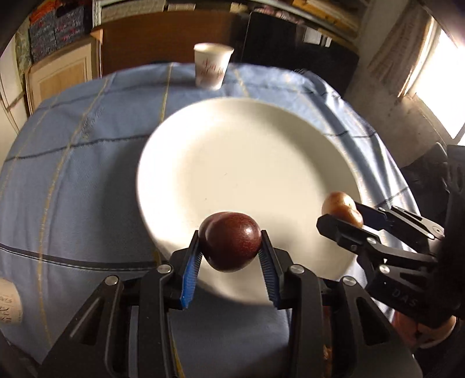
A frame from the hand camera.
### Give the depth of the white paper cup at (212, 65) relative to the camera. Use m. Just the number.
0.259

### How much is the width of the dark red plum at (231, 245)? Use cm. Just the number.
3.5

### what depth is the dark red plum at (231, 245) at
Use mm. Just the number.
94

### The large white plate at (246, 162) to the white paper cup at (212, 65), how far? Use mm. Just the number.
199

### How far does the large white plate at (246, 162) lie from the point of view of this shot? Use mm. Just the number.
214

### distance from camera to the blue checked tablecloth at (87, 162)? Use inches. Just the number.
6.9

